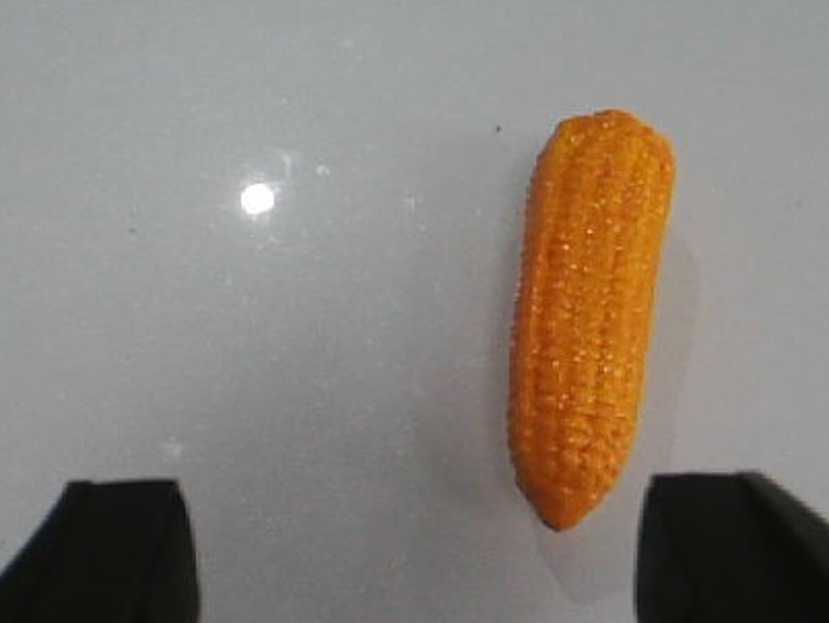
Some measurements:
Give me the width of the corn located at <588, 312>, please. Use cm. Maybe 4.2 cm.
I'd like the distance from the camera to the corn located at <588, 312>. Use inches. 11.9 in, roughly.
